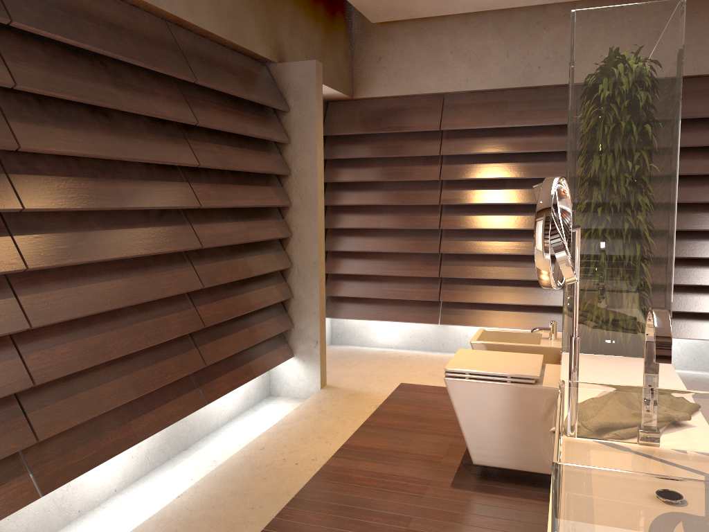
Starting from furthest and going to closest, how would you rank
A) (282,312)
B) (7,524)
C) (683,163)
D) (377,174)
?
(377,174), (683,163), (282,312), (7,524)

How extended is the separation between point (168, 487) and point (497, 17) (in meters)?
3.86

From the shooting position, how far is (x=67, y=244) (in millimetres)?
2145

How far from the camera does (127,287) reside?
2439mm

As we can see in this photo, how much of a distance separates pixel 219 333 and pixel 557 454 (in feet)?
8.18

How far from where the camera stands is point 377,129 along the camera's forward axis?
4.87 m

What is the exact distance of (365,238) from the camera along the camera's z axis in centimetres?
504

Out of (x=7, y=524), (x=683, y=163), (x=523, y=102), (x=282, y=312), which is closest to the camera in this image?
(x=7, y=524)

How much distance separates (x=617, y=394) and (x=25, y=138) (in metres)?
1.84

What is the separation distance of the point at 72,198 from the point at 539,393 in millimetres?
1887

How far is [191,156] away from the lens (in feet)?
9.18

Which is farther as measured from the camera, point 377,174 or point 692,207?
point 377,174

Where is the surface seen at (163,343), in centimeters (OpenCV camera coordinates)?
(-86, 35, 275)

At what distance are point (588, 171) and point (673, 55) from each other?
448mm

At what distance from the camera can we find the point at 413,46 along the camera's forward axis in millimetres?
4780

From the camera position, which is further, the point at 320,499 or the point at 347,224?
the point at 347,224

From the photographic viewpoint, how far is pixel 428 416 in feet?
10.9

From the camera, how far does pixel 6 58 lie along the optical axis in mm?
1911

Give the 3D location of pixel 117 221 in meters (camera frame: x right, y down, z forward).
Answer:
(-0.94, -0.18, 2.44)

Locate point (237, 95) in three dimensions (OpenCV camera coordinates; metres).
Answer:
(-0.60, -0.87, 3.16)

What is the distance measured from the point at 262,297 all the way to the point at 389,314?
5.67 feet

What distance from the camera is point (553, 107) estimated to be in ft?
14.7

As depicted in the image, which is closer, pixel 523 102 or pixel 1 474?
pixel 1 474
